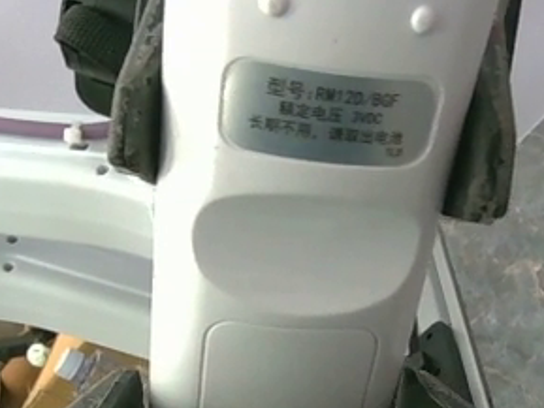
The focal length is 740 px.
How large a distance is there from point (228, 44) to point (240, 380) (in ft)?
0.17

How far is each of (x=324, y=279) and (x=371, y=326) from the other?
11 millimetres

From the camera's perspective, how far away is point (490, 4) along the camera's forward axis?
9.5 cm

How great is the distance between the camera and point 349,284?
109mm

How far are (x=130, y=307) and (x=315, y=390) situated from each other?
0.29 meters

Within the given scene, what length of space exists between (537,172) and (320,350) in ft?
1.65

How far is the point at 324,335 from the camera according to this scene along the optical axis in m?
0.11

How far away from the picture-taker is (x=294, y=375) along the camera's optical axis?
11.5cm

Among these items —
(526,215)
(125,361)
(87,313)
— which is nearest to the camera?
(87,313)

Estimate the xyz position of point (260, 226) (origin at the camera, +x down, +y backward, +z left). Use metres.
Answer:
(0.003, -0.106, 0.002)

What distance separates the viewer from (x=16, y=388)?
1375 millimetres

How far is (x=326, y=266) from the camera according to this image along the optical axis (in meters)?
0.11

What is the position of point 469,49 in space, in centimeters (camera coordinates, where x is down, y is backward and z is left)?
(-1.9, -9.6, -2.5)

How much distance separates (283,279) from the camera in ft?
0.36

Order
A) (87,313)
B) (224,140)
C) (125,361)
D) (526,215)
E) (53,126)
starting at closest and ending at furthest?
1. (224,140)
2. (53,126)
3. (87,313)
4. (526,215)
5. (125,361)

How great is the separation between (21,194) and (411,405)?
262mm

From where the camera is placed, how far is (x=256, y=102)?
3.82 inches

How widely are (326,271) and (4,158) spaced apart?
269mm

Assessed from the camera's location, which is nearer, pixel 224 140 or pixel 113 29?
pixel 224 140

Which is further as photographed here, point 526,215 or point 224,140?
point 526,215

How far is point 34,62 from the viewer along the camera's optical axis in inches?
26.36

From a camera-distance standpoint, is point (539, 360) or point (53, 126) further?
point (539, 360)

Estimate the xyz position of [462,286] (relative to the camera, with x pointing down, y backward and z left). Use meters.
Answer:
(0.065, -0.565, -0.147)
